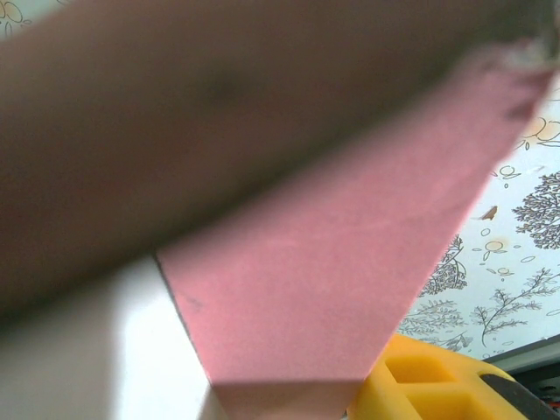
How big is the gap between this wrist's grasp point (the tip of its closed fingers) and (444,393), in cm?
4.4

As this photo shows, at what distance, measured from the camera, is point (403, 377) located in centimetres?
7.2

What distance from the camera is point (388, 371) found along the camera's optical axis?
66mm

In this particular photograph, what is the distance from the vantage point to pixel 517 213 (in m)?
0.182

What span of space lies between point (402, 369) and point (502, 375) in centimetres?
1.8

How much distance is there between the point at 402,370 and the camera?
7.2 centimetres

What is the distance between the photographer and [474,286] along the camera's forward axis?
234mm

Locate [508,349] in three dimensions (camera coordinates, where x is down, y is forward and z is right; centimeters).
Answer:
(11.6, 28.0, 18.8)

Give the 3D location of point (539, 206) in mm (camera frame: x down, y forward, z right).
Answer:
(-2, 175, 133)

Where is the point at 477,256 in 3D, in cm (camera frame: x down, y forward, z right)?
(3.0, 21.3, 12.2)

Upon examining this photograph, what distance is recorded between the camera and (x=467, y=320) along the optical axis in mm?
265

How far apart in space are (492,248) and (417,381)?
0.164m

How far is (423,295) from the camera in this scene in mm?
256

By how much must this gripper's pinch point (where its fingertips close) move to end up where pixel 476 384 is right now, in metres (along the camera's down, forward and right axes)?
(-0.005, -0.034, 0.033)

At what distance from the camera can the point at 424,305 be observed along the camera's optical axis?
26.5cm

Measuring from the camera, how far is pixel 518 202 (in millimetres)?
177

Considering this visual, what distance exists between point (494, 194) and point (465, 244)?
0.042 metres

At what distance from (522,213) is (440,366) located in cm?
15.3

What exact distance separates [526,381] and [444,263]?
0.605 ft
